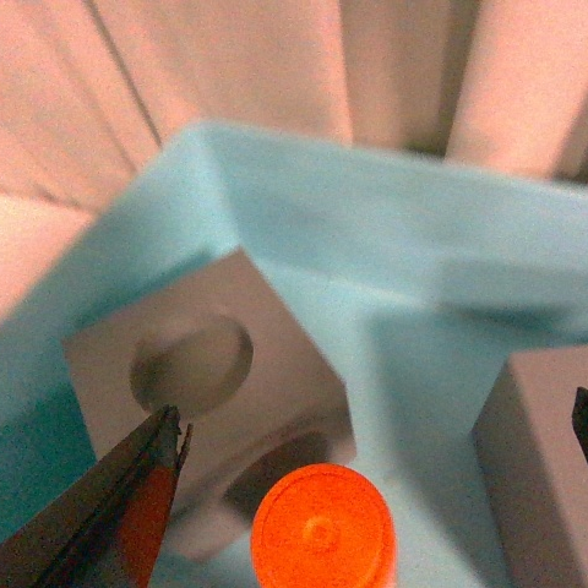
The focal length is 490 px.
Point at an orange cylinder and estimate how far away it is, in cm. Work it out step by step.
Location: (324, 533)
Edges: (252, 526), (392, 526)
Apparent size = 392 - 252 = 140 px
True size ≈ 4.4 cm
Distance from the camera = focal length · true size / apparent size = 490 · 4.4 / 140 = 15.4 cm
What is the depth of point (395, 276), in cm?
28.9
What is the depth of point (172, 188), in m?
0.255
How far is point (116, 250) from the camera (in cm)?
23.2
